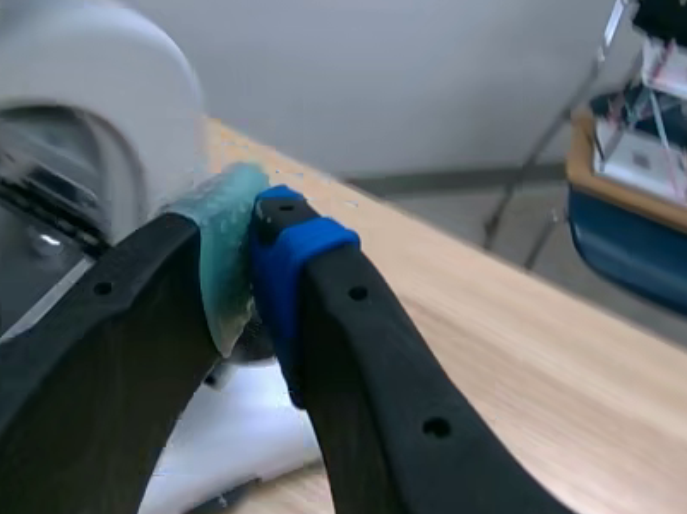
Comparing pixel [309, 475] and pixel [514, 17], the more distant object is pixel [514, 17].
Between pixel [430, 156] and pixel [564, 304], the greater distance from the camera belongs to pixel [430, 156].
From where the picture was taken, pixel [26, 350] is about 75mm away.
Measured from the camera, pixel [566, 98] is 1473mm away.
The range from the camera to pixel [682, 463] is 435mm.
